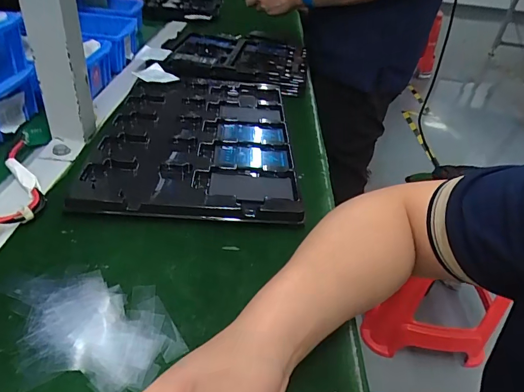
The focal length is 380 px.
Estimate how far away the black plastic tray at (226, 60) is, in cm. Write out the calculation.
Edges: (163, 44), (306, 71)
Physical span: about 27.0 cm
Span in pixels = sqrt((306 - 163)^2 + (71 - 44)^2) = 146 px
Distance from the camera = focal length * physical span / span in pixels = 380 * 27.0 / 146 = 70.3 cm
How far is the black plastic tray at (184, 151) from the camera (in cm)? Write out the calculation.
Edges: (64, 199), (304, 214)
Physical span: about 30.7 cm
Span in pixels = sqrt((304 - 64)^2 + (214 - 199)^2) = 240 px
Distance from the camera = focal length * physical span / span in pixels = 380 * 30.7 / 240 = 48.6 cm
